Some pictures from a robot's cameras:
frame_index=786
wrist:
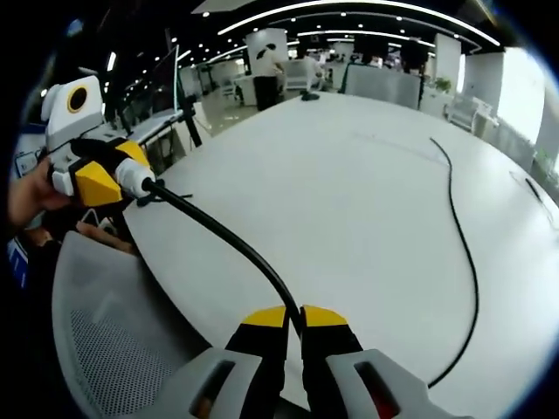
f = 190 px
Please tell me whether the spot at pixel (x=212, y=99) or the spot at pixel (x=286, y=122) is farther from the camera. Looks like the spot at pixel (x=212, y=99).
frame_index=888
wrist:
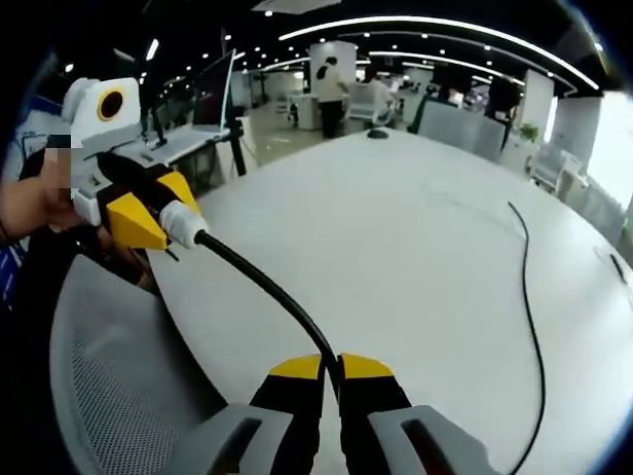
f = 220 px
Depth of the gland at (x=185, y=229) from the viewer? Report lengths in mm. About 99mm.
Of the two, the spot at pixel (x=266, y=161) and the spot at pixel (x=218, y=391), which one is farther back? The spot at pixel (x=266, y=161), I'd say.
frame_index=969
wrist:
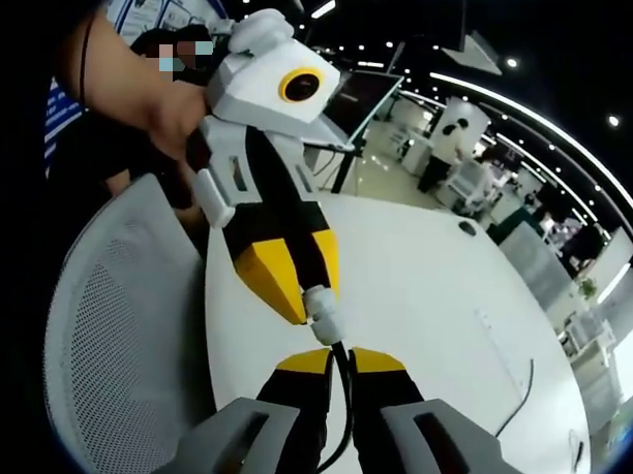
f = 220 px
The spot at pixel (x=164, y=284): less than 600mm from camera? yes
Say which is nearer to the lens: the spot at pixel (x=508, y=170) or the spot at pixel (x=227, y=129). Pretty sure it's the spot at pixel (x=227, y=129).
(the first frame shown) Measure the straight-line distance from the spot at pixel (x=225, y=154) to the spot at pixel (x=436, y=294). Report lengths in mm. They're about 555mm apart.
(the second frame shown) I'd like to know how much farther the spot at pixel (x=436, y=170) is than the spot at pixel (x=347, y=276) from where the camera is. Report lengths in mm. About 295mm further away.
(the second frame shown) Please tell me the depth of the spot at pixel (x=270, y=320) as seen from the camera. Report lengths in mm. Maybe 257mm.
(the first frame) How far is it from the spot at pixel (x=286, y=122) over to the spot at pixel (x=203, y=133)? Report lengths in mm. Estimated: 1716mm.
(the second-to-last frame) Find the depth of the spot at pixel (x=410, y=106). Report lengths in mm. 4323mm, roughly.
